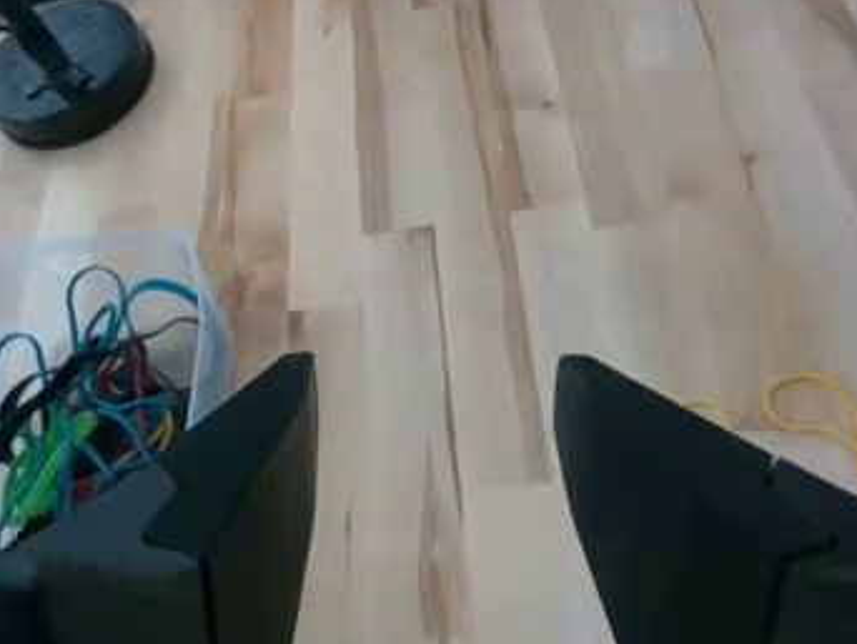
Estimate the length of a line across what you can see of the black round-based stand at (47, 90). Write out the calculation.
True size ≈ 12.1 cm
Edge pixels: (0, 129), (133, 22)
Size in pixels = sqrt((133 - 0)^2 + (129 - 22)^2) = 171 px
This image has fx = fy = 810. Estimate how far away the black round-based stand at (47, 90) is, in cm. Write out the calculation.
Distance = focal length * true size / size in pixels = 810 * 12.1 / 171 = 57.3 cm
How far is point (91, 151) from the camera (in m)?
0.569
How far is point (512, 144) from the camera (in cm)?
49.0
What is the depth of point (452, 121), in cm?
51.0
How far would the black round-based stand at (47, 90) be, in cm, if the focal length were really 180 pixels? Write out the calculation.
Distance = focal length * true size / size in pixels = 180 * 12.1 / 171 = 12.7 cm
